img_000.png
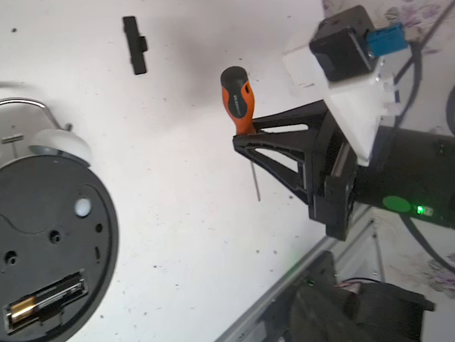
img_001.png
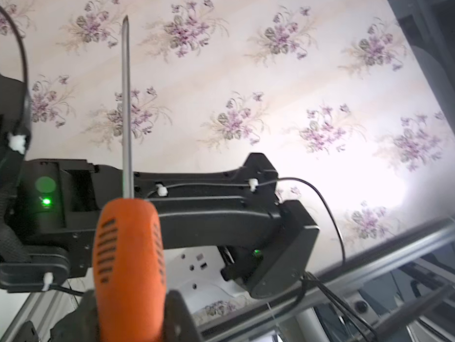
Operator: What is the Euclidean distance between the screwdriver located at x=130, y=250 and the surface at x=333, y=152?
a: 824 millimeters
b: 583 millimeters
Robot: a
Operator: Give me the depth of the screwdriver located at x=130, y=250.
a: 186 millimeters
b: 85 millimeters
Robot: b
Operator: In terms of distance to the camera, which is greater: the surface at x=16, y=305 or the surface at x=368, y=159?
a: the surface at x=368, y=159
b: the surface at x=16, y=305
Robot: a
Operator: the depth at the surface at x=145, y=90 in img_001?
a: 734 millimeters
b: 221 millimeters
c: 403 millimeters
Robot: a
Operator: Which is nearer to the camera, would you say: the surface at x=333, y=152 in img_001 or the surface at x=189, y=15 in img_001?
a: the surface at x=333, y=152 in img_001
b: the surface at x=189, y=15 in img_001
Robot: b
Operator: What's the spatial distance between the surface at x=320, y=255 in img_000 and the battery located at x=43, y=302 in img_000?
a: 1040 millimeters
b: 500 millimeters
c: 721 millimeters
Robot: b
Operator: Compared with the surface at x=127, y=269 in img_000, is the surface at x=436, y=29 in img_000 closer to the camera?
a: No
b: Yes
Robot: a
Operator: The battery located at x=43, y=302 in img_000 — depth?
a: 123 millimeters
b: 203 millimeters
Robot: b
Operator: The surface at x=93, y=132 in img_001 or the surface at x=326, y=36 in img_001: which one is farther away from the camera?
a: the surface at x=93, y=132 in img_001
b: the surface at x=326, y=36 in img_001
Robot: b
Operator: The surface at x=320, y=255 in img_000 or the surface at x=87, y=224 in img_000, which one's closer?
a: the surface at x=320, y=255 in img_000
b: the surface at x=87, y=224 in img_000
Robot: b
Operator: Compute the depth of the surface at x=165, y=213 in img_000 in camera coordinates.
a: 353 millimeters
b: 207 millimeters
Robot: a
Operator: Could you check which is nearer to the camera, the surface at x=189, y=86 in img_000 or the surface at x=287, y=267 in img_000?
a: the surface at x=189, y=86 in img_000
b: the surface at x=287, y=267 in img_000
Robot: a
